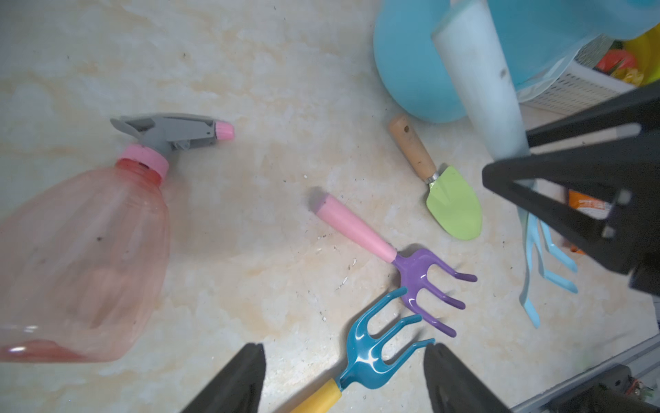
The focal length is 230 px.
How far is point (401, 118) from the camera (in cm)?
25.4
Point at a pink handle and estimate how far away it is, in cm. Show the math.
Position in the image: (331, 211)
Endpoints: (320, 202), (393, 259)
Apparent size = √((393 − 320)² + (259 − 202)²) = 93 px
Real size ≈ 10.2 cm
Distance = focal length × real size / apparent size = 230 × 10.2 / 93 = 25.2 cm
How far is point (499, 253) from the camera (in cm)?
33.0
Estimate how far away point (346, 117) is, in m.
0.27
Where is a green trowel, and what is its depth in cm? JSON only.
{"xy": [452, 201], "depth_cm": 30.4}
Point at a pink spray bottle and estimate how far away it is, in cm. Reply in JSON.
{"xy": [86, 238], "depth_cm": 13.4}
